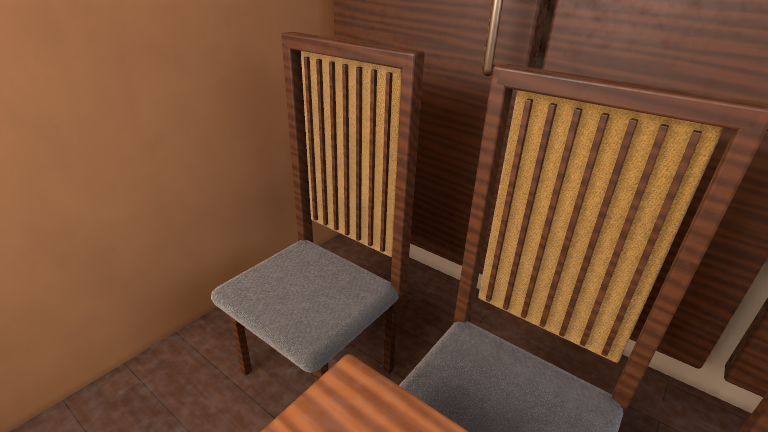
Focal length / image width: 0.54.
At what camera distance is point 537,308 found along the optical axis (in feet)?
4.243

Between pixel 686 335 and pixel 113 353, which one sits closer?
pixel 686 335

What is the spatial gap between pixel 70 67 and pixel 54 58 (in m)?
0.048

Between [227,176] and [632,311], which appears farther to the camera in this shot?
[227,176]

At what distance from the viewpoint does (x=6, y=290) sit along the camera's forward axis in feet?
4.703

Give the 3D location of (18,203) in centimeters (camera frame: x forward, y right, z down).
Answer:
(138.1, -119.5, -4.1)

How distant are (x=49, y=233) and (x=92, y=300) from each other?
33.8cm

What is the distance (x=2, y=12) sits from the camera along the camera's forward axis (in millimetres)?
1204

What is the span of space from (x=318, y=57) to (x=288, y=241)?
129.0 centimetres

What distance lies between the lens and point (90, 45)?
54.95 inches

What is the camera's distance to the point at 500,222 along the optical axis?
49.49 inches

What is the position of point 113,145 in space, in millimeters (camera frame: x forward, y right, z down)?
(1552, -994, -259)

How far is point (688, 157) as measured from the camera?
897mm

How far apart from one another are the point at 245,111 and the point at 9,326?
1.197m

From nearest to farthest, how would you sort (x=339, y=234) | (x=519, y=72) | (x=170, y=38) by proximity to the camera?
(x=519, y=72), (x=170, y=38), (x=339, y=234)

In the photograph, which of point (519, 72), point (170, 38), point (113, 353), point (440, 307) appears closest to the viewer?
point (519, 72)

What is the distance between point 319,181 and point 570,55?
103.2 centimetres

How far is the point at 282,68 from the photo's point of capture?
2.042 m

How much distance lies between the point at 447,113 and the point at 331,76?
641mm

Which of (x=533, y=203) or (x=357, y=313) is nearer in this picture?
(x=533, y=203)

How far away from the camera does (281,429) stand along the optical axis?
85.1cm

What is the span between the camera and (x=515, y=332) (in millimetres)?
2121

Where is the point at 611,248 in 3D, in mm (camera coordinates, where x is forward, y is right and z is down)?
(1085, 585, 84)
